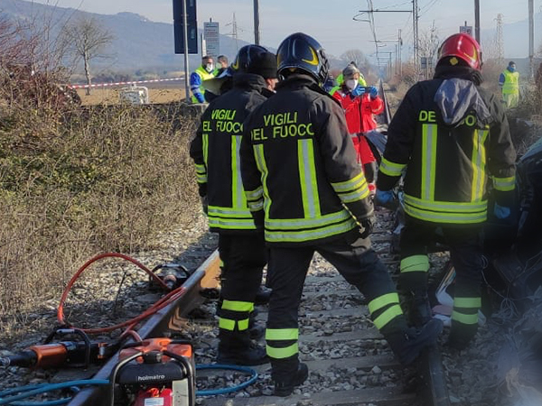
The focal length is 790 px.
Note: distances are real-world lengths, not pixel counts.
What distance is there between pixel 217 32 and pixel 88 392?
1986 centimetres

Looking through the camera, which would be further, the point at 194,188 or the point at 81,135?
the point at 194,188

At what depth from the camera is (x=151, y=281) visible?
23.5ft

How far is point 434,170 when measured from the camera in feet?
16.2

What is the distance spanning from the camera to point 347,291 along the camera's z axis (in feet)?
22.6

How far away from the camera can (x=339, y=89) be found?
1198 centimetres

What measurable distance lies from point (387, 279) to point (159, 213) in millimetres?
5703

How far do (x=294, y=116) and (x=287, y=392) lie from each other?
160cm

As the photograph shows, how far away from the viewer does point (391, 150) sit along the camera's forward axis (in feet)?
16.4

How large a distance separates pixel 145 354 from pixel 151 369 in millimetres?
90

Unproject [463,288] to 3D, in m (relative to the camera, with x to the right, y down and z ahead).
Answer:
(1.22, 0.54, 4.99)

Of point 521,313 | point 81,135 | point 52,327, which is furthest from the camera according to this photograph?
point 81,135

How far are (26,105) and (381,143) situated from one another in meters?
4.72

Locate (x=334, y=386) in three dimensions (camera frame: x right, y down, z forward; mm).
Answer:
(383, 1106, 4738)

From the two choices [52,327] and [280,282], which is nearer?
[280,282]

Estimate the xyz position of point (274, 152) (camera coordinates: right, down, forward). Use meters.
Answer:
(0.02, -0.30, 4.61)

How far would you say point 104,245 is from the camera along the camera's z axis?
8773 mm

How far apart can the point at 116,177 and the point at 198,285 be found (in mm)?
3749

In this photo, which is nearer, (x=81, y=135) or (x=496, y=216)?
(x=496, y=216)

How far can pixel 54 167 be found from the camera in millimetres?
9352

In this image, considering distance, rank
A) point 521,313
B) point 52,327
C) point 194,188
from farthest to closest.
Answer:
point 194,188, point 52,327, point 521,313

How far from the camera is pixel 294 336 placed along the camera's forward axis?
15.2ft

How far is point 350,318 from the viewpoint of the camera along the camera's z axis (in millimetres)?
6035
